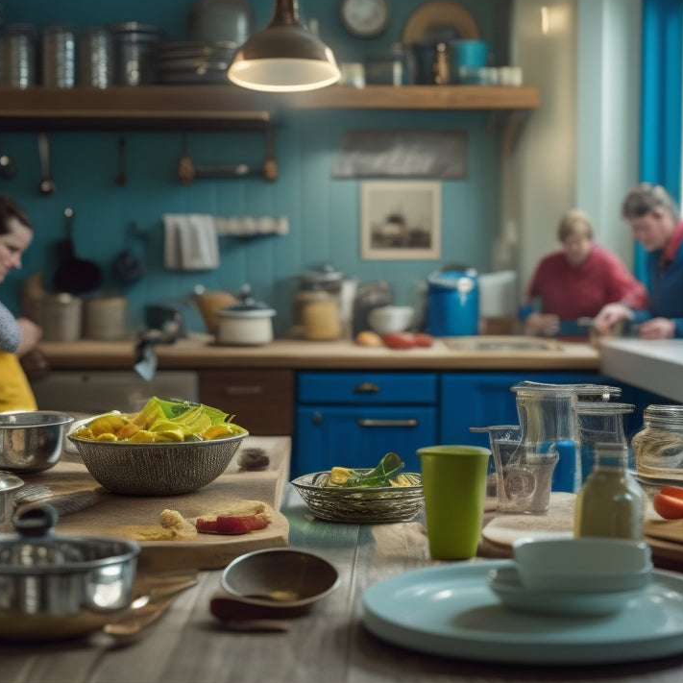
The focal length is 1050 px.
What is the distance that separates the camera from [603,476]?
1135mm

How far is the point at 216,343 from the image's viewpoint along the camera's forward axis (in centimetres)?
425

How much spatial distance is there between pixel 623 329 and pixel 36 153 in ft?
8.88

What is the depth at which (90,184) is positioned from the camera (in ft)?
15.7

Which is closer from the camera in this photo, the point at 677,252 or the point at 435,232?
the point at 677,252

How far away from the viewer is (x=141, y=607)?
1.08 m

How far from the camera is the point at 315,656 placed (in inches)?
37.6

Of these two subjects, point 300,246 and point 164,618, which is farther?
point 300,246

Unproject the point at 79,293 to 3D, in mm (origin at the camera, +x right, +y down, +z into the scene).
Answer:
(-1199, -220, 4778)

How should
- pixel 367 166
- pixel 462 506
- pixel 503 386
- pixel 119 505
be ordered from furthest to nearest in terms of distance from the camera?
pixel 367 166, pixel 503 386, pixel 119 505, pixel 462 506

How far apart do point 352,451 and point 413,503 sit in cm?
246

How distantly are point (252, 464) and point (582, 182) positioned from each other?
2.96 metres

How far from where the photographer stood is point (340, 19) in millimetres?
4765

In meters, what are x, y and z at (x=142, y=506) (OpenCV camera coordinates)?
(-0.29, 0.24, 1.54)

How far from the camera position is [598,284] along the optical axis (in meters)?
4.41

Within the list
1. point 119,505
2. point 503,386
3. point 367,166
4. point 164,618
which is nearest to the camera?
point 164,618

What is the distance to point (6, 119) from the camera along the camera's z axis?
4599 millimetres

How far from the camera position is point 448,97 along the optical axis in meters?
4.42

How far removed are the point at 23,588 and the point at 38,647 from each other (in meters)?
0.06

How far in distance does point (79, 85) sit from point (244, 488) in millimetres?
3383

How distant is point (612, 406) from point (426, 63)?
3.25 meters

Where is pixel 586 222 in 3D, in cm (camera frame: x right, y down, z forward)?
(100, -49, 428)

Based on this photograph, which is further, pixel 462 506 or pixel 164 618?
pixel 462 506
